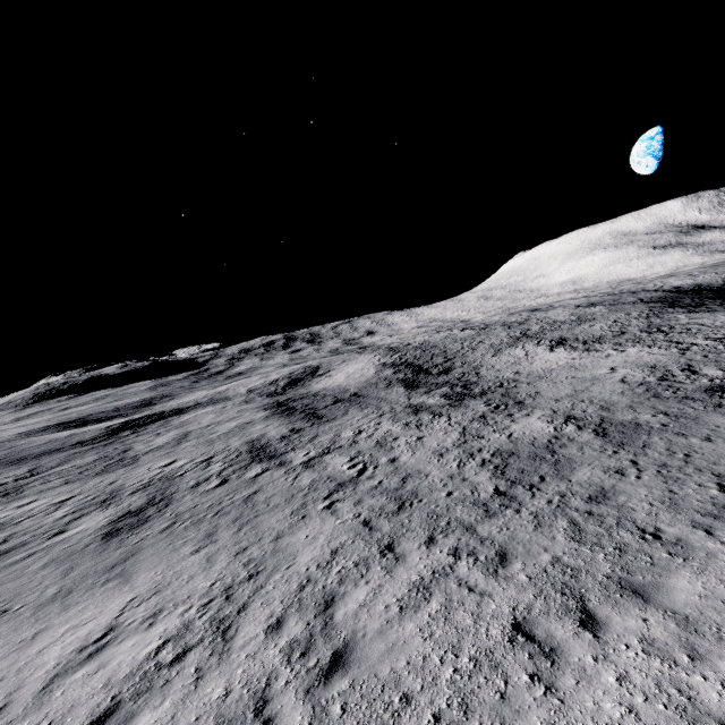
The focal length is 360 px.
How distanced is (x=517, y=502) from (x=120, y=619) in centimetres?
1089

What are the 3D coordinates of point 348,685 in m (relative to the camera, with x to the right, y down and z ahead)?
(-0.22, 4.97, 5.57)

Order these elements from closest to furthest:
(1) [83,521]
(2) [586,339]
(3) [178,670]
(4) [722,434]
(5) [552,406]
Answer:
1. (3) [178,670]
2. (4) [722,434]
3. (1) [83,521]
4. (5) [552,406]
5. (2) [586,339]

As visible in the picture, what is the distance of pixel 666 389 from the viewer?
20797mm

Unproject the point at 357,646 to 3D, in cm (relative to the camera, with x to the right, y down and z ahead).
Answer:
(-9, 497, 635)

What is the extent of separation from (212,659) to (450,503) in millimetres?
7315

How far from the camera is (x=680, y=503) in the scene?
8781 mm

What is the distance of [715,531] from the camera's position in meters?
7.44

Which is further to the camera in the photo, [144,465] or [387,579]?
[144,465]

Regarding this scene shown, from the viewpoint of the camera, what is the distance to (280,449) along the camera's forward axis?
23156mm

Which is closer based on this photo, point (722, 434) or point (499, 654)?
point (499, 654)

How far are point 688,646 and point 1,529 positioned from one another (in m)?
27.0

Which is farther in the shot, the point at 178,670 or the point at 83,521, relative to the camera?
the point at 83,521

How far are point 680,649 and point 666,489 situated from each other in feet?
19.6

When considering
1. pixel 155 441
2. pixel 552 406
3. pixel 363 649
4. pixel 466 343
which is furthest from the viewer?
pixel 466 343

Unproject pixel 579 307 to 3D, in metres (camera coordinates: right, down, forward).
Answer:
(42.12, -10.67, 70.38)

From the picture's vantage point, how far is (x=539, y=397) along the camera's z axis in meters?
24.1

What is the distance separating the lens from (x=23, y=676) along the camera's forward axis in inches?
301

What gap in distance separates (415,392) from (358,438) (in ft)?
46.1

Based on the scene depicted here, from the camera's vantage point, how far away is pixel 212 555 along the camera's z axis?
11375 millimetres

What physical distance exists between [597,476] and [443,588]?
22.8ft

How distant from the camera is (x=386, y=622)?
6.78 m

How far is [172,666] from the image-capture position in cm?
693
